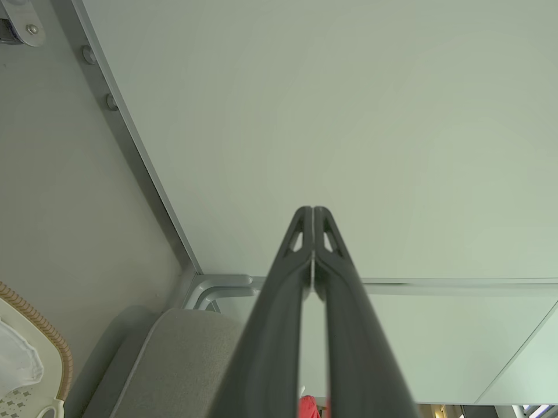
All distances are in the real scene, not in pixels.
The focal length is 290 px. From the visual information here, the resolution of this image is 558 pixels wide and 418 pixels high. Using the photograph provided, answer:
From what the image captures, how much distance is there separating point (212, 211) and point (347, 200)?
0.345 metres

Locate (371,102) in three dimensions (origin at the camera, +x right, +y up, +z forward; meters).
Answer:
(0.174, 0.200, 0.510)

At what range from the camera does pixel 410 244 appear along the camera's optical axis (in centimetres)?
71.2

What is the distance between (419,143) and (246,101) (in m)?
0.354

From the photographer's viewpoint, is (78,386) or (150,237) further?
(150,237)

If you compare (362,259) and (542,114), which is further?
(362,259)

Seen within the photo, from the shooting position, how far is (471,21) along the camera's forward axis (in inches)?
15.73

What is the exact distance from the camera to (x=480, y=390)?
115.8cm

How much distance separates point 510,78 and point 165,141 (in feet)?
2.240

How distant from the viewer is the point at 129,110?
0.613 m

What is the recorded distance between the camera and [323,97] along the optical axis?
52.0 centimetres

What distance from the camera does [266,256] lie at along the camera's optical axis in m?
0.826

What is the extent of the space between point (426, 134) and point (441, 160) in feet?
0.233

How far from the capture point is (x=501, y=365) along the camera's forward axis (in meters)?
1.006

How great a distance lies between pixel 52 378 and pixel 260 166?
485mm

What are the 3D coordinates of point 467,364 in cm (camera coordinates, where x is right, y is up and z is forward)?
(73.8, -61.3, 104.0)

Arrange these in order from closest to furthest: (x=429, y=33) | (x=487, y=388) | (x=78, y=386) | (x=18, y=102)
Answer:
(x=429, y=33), (x=18, y=102), (x=78, y=386), (x=487, y=388)

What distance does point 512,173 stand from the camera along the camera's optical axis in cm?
53.8

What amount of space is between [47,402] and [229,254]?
504 millimetres

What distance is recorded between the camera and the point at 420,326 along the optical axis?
0.929 meters

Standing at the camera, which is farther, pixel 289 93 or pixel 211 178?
pixel 211 178

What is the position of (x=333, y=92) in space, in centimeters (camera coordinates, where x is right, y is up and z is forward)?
(10.4, 21.7, 51.3)

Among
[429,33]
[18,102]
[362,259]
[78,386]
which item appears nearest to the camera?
[429,33]
